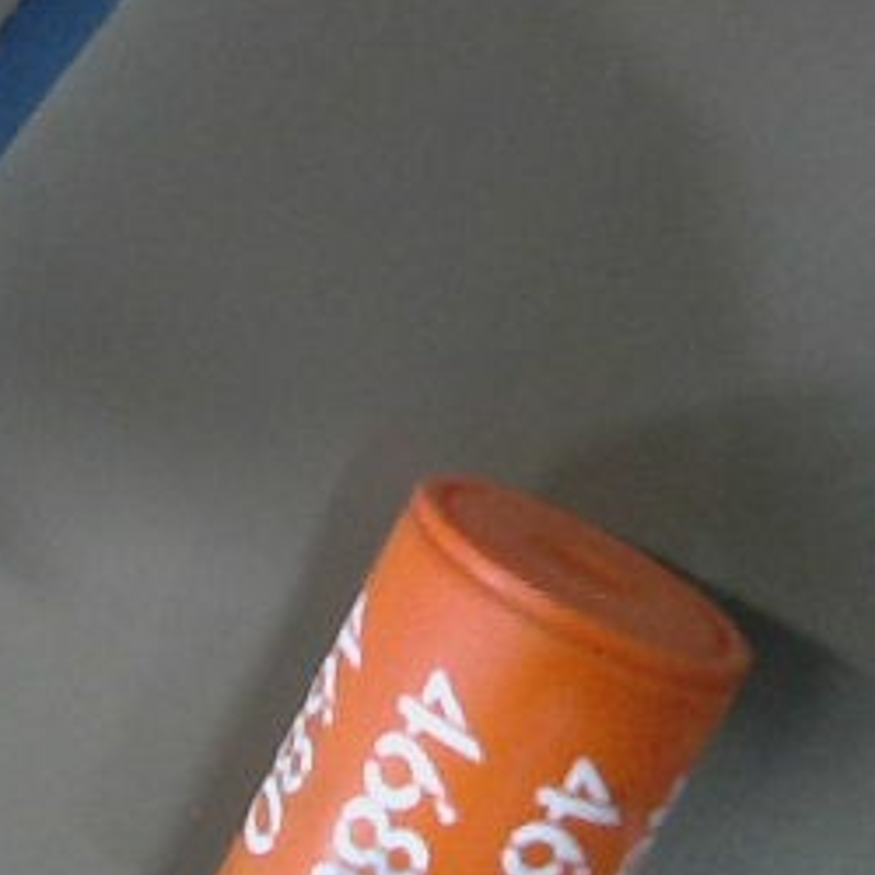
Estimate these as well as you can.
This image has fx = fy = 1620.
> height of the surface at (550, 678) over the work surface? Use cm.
4.2
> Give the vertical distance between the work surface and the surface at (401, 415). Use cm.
0.0
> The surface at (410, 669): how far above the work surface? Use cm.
3.6
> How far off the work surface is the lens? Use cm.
21.2
